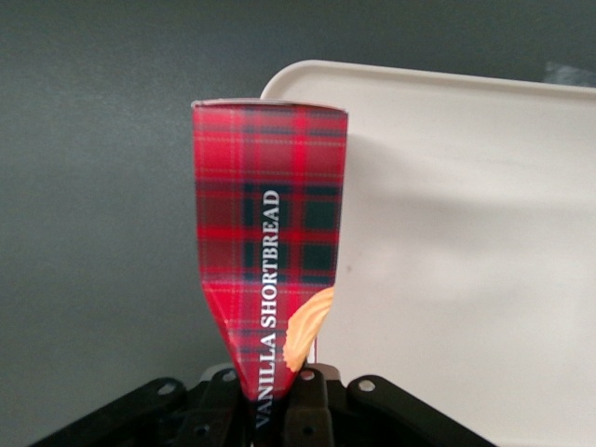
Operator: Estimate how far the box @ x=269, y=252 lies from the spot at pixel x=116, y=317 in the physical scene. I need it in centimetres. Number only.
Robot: 19.9
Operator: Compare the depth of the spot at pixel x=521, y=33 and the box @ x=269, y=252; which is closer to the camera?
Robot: box @ x=269, y=252
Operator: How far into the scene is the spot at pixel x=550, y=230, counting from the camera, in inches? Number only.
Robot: 9.6
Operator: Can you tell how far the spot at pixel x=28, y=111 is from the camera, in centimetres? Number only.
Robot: 22.4
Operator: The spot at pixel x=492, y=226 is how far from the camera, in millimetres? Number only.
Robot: 243
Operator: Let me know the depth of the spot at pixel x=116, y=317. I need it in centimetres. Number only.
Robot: 25.4
